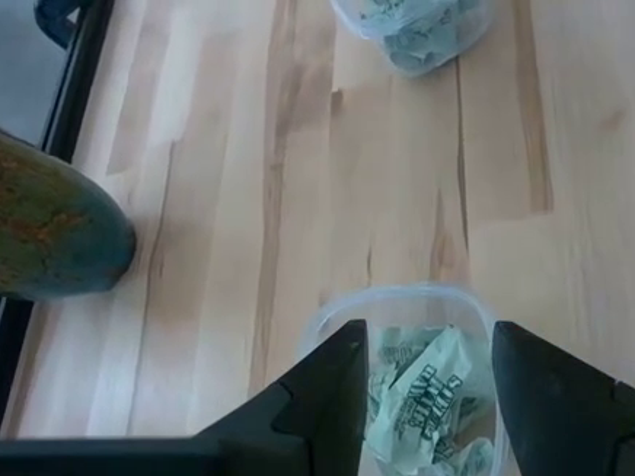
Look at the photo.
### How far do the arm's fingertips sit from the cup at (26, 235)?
roughly 10.5 in

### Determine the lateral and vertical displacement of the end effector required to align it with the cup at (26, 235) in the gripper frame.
8.5 in left, then 0.9 in down

